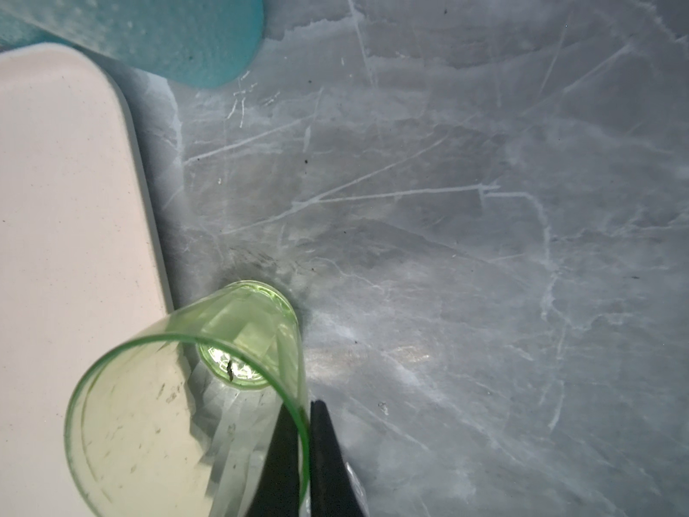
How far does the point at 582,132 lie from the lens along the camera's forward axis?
0.471 feet

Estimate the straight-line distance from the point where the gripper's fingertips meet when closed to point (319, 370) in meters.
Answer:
0.071

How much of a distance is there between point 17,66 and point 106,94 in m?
0.044

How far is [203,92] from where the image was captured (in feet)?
0.439

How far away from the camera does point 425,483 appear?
0.590 feet

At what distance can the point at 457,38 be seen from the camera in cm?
13.4

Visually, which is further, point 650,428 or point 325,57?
point 650,428

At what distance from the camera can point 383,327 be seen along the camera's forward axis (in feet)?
0.526

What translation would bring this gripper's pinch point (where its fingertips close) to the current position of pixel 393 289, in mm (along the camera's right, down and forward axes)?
(37, -33, 61)

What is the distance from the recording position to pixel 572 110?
0.464ft

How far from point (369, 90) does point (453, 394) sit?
0.154 meters

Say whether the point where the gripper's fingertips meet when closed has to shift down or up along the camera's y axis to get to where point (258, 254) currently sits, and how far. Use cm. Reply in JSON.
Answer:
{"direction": "up", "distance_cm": 5.0}

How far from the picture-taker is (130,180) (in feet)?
0.450

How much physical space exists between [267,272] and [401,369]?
0.088 meters

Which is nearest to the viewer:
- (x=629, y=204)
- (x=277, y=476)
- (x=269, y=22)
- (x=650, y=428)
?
(x=277, y=476)

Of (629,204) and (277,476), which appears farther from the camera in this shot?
(629,204)

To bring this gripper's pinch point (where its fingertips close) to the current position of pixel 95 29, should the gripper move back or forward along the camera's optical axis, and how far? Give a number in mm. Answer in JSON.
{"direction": "back", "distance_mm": 30}

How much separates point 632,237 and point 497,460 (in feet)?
0.418

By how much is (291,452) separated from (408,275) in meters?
0.102

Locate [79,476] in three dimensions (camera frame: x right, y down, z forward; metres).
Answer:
(-0.081, 0.063, 0.081)

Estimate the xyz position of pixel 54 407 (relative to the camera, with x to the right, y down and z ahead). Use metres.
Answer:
(-0.183, 0.088, 0.164)

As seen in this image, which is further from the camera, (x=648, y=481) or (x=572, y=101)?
(x=648, y=481)

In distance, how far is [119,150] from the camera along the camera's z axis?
134 millimetres

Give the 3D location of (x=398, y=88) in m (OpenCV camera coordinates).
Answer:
(0.024, -0.074, 0.137)

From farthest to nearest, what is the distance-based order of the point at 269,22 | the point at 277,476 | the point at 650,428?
the point at 650,428 > the point at 269,22 > the point at 277,476

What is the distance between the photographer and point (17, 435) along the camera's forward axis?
6.60 inches

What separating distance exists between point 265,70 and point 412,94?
0.071 metres
